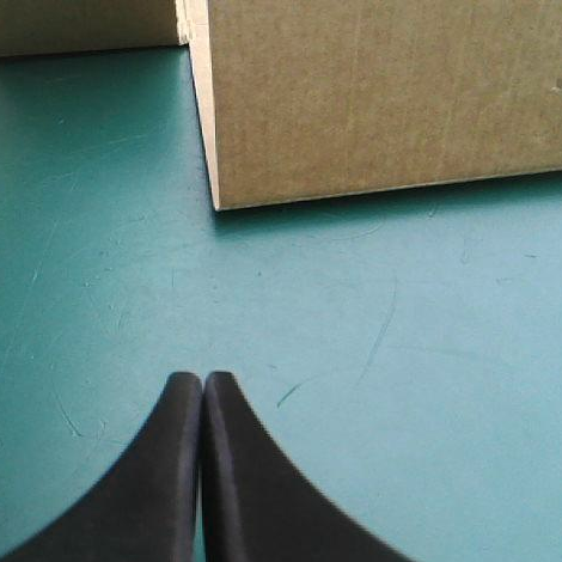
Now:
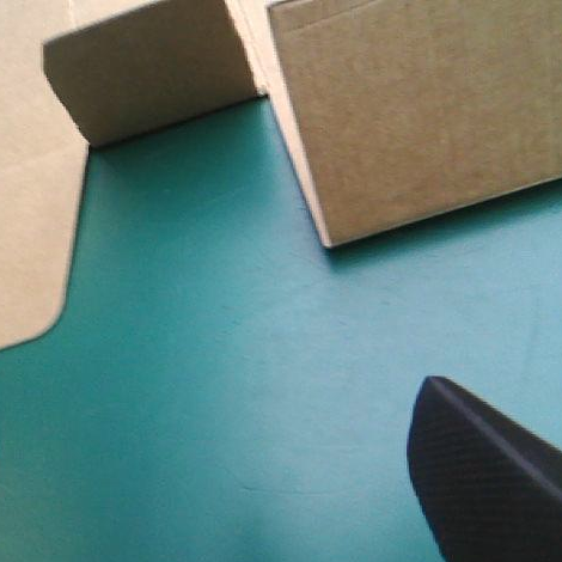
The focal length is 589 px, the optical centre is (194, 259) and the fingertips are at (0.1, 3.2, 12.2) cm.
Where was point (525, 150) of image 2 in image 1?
[419, 150]
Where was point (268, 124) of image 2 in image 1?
[183, 76]
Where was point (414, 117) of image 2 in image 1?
[327, 94]
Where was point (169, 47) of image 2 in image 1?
out of view
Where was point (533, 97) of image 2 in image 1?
[439, 100]
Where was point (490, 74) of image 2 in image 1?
[406, 67]
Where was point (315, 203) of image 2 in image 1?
[213, 164]
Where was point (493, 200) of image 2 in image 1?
[379, 193]
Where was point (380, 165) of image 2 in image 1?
[285, 137]
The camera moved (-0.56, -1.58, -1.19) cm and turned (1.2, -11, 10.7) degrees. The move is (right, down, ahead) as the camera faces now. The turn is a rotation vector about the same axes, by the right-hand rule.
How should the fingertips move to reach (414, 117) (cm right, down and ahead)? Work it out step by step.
In image 1: (327, 94)
Lens distortion: small
Corrected for the turn = (327, 94) rotated by (-1.2, 11, -10.7) degrees = (416, 64)
Disparity in y = 64 - 117 = -53 px
Pixels from centre = 64 - 259 = -195 px
Depth = (focal length × move down - pixels from centre × move ahead) / disparity = (589 × (-1.58) - (-195) × (-1.19)) / (-53) = (-930.62 - 232.05) / (-53) = -1162.67 / (-53) = 21.9 cm
Right of the camera = (x - centre x) × depth / focal length = (414 - 194) × 21.9 / 589 = 8.2 cm
Down from the camera = (y - centre y) × depth / focal length = (117 - 259) × 21.9 / 589 = -5.3 cm
Offset = (right, down, depth) - fingertips = (8.2, -5.3, 21.9) - (0.1, 3.2, 12.2) = (8.1, -8.5, 9.7) cm
Would closing now pinch that exact spot? no
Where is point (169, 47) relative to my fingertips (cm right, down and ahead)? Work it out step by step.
In image 1: out of view, so can't triangulate
Depth ≈ 25.8 cm
Right of the camera = (x - centre x) × depth / focal length = (169 - 194) × 25.8 / 589 = -1.1 cm
Down from the camera = (y - centre y) × depth / focal length = (47 - 259) × 25.8 / 589 = -9.3 cm
Offset = (right, down, depth) - fingertips = (-1.1, -9.3, 25.8) - (0.1, 3.2, 12.2) = (-1.2, -12.5, 13.6) cm
Would closing now pinch that exact spot? no
